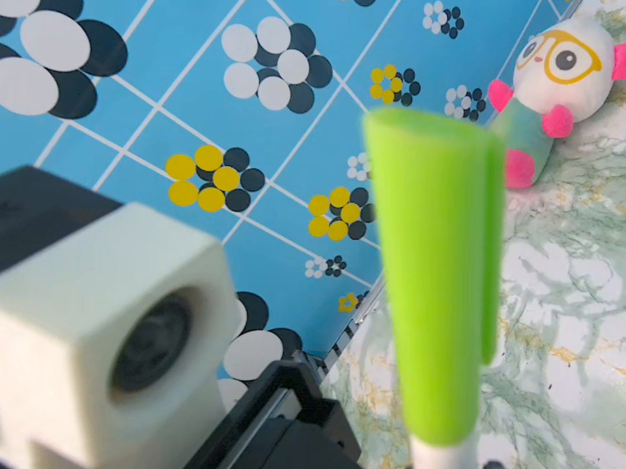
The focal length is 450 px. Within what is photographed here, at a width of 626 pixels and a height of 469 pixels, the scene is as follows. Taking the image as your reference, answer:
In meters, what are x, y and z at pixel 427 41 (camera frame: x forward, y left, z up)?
(0.566, -0.152, 0.239)

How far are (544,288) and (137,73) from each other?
448 mm

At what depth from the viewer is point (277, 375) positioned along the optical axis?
16.4 centimetres

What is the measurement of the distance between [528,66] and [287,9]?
0.269m

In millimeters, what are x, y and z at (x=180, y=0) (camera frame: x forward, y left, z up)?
(489, 118, 213)

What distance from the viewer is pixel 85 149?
1.711 ft

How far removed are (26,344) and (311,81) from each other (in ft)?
1.668

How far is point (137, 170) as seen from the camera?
0.540 metres

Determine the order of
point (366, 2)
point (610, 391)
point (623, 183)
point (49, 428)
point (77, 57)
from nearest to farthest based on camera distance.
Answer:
point (49, 428) → point (610, 391) → point (623, 183) → point (77, 57) → point (366, 2)

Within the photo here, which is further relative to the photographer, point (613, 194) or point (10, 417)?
point (613, 194)

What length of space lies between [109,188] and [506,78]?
0.522m

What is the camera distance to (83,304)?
0.079 meters

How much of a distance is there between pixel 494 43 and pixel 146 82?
1.428 feet

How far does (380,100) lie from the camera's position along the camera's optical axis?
58.0 cm

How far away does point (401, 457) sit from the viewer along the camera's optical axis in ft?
1.499

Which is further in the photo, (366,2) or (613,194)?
(366,2)

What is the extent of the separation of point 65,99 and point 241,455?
1.480 feet

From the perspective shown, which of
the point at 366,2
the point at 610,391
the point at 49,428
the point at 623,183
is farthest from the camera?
the point at 366,2

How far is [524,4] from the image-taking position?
581 mm

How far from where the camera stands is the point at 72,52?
486mm

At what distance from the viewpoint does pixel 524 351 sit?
0.386 metres

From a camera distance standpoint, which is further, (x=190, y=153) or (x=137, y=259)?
(x=190, y=153)

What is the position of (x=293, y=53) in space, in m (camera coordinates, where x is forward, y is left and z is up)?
(0.532, 0.015, 0.193)
